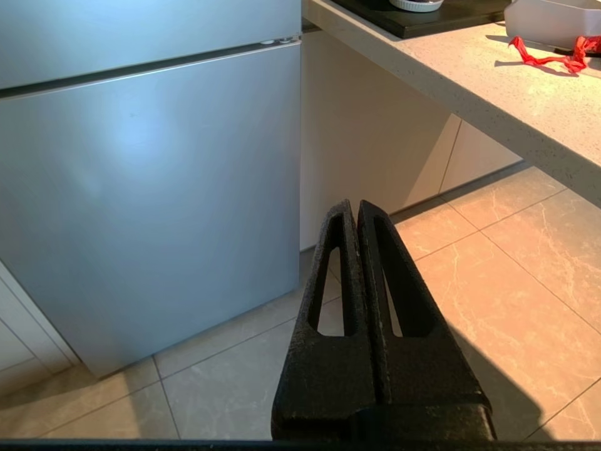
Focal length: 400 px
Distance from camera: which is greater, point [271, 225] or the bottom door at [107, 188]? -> point [271, 225]
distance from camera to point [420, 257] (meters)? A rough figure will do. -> approx. 1.5 metres
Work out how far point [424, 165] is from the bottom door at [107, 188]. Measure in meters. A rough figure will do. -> approx. 1.0 metres
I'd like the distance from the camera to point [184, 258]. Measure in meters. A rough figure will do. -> approx. 1.0 metres
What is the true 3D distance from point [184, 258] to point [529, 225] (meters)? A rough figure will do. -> approx. 1.3 metres
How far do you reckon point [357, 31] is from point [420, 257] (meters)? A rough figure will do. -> approx. 1.0 metres
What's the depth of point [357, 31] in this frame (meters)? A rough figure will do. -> approx. 0.7 metres
